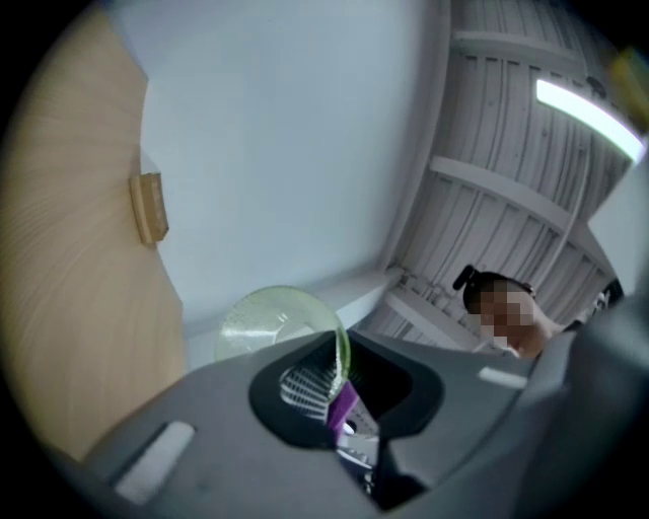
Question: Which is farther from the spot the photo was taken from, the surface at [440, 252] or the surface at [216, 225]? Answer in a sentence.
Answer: I'd go with the surface at [440, 252].

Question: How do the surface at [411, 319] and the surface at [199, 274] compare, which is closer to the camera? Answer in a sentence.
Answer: The surface at [199, 274] is nearer the lens.

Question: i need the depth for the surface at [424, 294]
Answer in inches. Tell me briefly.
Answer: About 65 in from the camera.

